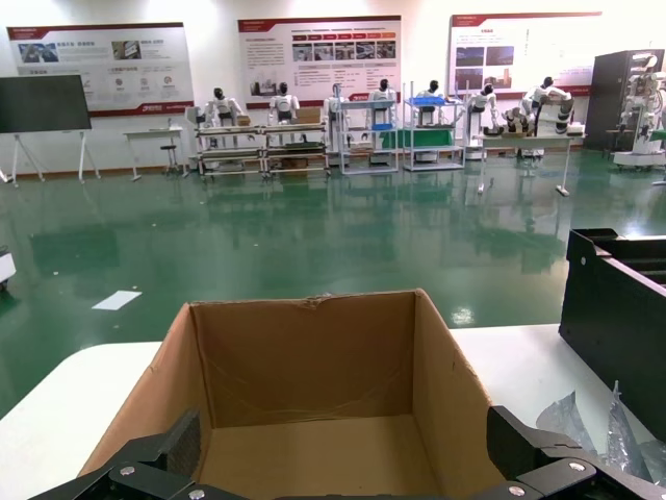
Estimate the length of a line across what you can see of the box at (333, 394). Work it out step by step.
True size ≈ 24.5 cm
Endpoints: (128, 397), (485, 393)
Size in pixels = √((485 − 128)² + (397 − 393)²) = 357 px
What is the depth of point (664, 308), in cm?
40.4
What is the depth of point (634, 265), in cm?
53.9
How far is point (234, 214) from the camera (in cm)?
440.2
